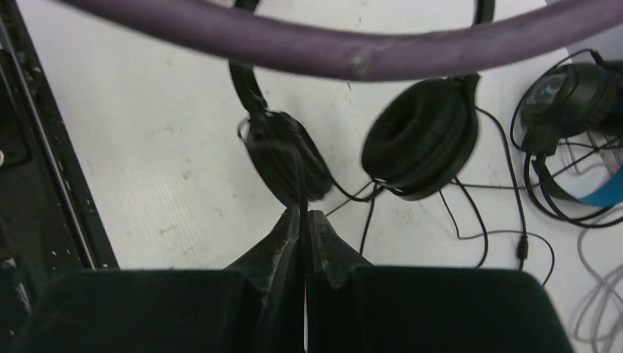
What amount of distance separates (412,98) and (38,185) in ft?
1.353

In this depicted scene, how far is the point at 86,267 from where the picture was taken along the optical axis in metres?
0.364

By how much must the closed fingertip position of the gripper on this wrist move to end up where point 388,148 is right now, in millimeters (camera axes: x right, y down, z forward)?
(48, -34, 30)

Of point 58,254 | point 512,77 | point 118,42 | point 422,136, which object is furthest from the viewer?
point 512,77

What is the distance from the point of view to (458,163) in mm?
164

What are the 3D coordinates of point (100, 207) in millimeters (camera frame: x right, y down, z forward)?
(-245, 36, 370)

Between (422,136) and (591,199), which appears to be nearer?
(422,136)

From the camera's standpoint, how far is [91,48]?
385 millimetres

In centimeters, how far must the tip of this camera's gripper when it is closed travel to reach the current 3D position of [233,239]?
26.3

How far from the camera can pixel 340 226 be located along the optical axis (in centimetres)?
41.0

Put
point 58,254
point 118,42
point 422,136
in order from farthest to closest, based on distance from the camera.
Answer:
point 118,42, point 58,254, point 422,136

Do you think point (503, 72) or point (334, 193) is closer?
point (334, 193)

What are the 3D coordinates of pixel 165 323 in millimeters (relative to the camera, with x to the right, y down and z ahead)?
(-14, 14, 30)

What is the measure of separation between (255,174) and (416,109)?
26.2cm

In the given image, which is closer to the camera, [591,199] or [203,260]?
[203,260]

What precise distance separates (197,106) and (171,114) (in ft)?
0.106

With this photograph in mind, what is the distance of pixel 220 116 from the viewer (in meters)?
0.400

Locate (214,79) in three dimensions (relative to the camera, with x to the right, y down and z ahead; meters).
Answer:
(-0.120, -0.123, 0.404)

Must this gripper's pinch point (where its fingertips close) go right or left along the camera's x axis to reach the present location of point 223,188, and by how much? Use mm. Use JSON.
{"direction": "left", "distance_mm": 102}

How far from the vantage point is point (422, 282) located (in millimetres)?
33

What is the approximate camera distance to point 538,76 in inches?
18.72

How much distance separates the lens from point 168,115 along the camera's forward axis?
1.284ft

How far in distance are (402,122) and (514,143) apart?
0.361m

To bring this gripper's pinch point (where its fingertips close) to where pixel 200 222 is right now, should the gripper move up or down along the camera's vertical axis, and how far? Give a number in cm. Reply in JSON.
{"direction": "down", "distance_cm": 3.8}

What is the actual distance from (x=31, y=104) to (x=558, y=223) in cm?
71.1

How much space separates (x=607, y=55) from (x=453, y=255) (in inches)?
14.34

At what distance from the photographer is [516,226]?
1.466 feet
